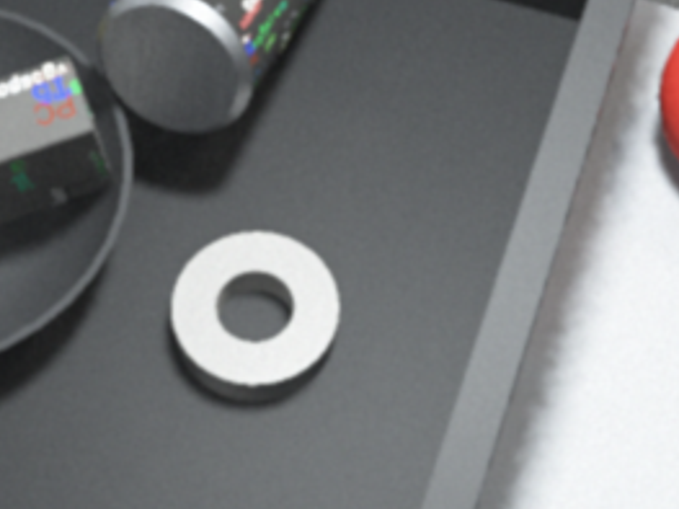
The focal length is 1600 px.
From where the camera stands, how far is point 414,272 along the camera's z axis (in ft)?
2.173

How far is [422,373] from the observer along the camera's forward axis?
642mm

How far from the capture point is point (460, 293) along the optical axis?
0.658 metres

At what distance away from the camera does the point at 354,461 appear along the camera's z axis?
625 millimetres

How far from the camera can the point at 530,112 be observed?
69.8cm

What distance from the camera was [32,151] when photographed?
0.590 metres
